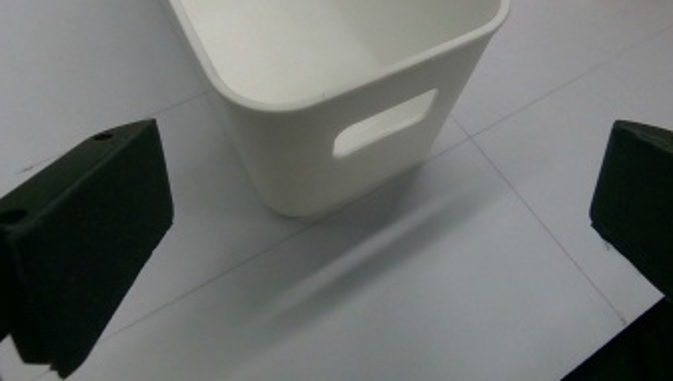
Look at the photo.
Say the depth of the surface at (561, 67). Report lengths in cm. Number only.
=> 24.0
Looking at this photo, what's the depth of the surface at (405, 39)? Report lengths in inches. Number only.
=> 7.7
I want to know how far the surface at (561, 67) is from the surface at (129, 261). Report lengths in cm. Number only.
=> 24.6
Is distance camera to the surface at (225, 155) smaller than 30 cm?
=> Yep.
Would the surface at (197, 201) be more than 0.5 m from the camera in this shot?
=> Nope.
